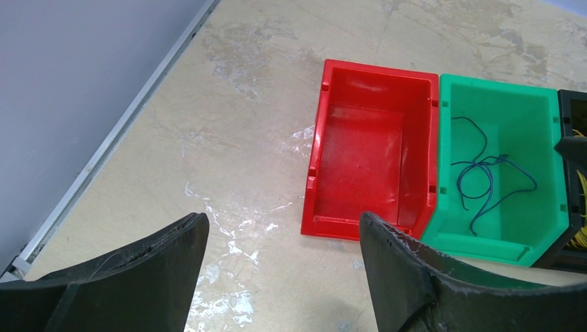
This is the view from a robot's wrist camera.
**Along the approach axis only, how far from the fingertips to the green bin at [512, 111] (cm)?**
Approx. 19.0 centimetres.

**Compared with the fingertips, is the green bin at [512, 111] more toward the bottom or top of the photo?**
Top.

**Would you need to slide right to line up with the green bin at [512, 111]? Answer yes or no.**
Yes.

